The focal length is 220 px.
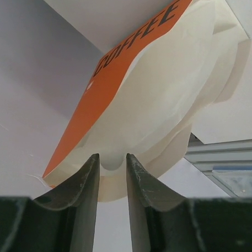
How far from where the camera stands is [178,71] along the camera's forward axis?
14.1 centimetres

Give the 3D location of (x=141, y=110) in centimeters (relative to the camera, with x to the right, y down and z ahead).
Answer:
(1.0, -1.0, 14.6)

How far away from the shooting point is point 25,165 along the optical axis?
0.21 m

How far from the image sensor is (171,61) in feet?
0.46

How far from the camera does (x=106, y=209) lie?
25.5cm

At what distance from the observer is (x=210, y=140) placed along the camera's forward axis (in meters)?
0.28

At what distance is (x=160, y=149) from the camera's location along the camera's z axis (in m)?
0.16

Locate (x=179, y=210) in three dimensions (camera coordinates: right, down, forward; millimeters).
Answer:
(8, 13, 34)

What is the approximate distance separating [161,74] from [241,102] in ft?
0.35

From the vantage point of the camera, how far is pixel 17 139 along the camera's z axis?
20.5 cm

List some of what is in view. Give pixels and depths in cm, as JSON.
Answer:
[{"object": "coffee filter", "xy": [169, 89], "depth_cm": 14.3}, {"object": "orange pack", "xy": [108, 84], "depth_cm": 15.0}]

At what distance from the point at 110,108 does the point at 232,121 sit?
0.16m

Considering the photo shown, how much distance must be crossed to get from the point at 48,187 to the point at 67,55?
0.15 meters

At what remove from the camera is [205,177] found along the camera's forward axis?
376 millimetres

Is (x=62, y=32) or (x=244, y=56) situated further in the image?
(x=62, y=32)

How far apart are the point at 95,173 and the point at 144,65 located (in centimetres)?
7.6

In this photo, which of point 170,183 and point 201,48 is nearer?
point 201,48

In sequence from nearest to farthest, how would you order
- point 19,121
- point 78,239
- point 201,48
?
point 78,239 < point 201,48 < point 19,121
